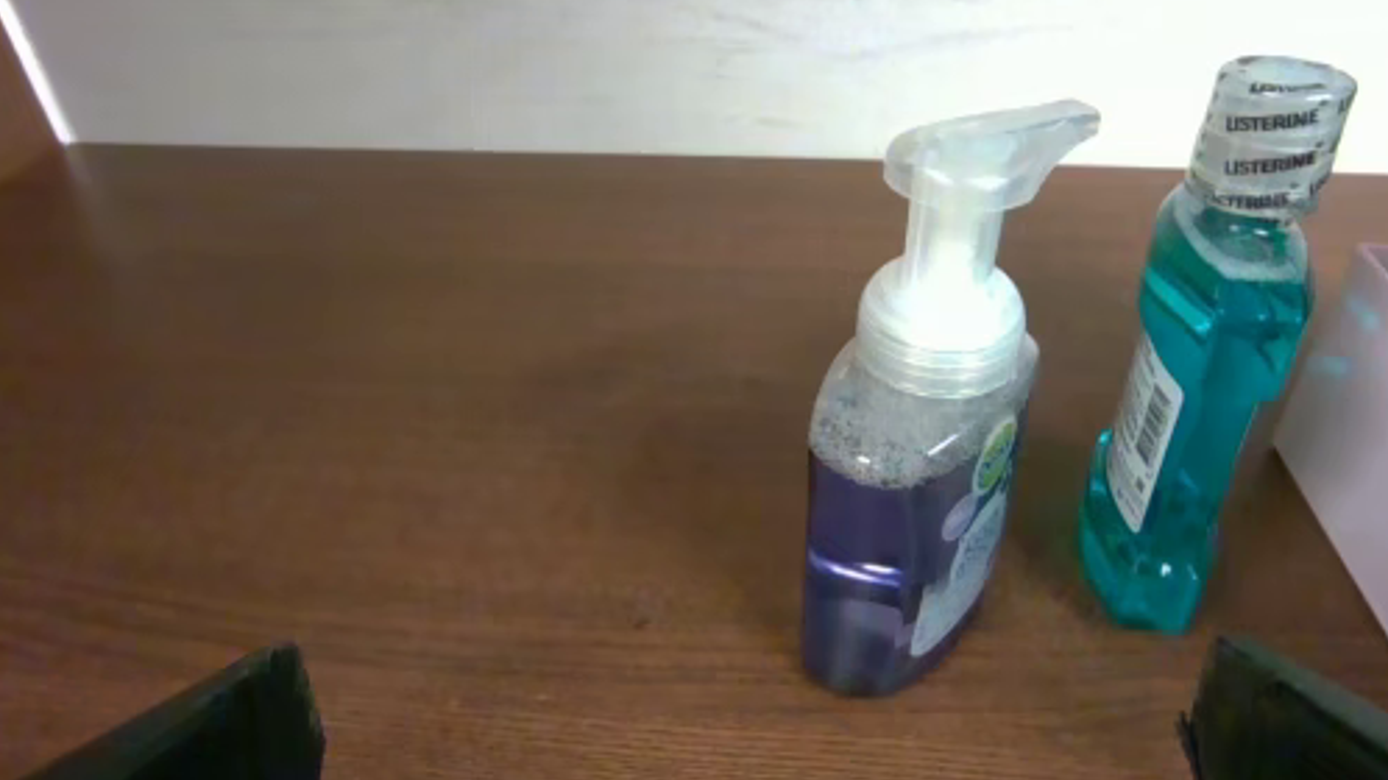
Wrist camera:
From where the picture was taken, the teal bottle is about 23.3 centimeters away.
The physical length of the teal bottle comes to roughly 17.3 centimeters.
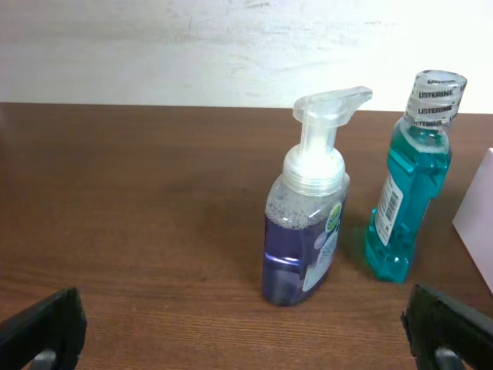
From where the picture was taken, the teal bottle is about 23.3 centimeters away.
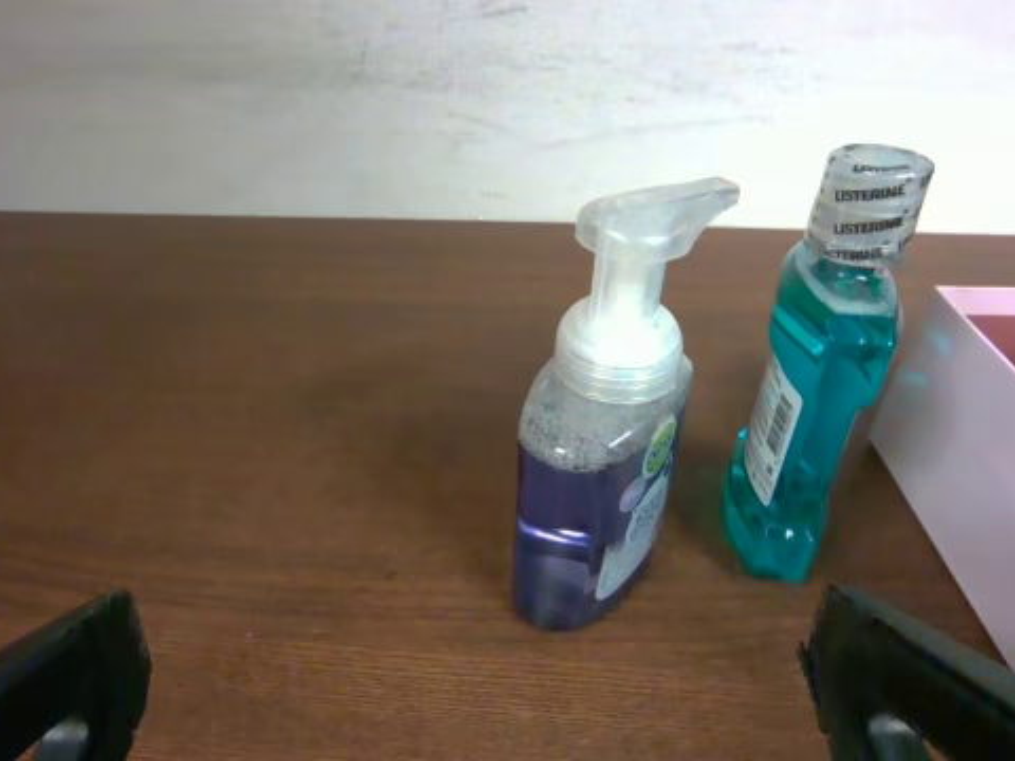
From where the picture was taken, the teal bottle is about 23.3 centimeters away.
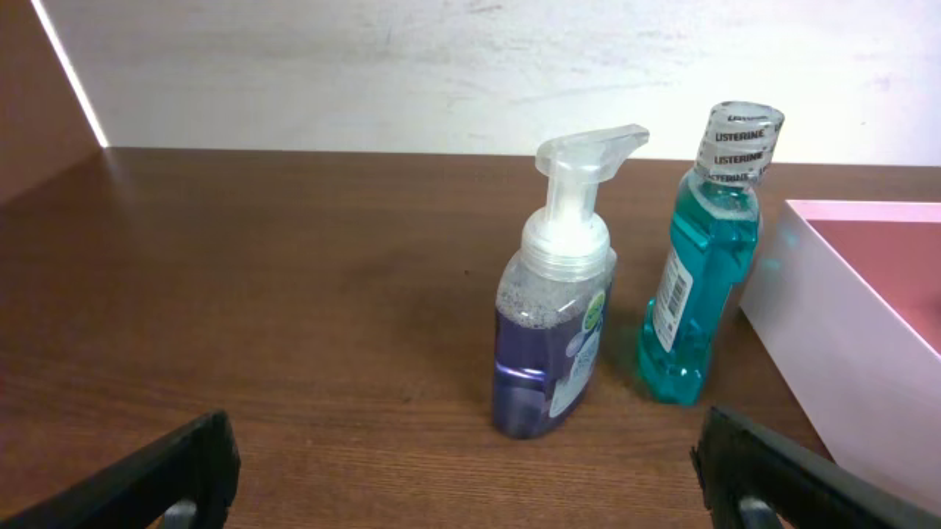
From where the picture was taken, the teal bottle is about 23.3 centimeters away.
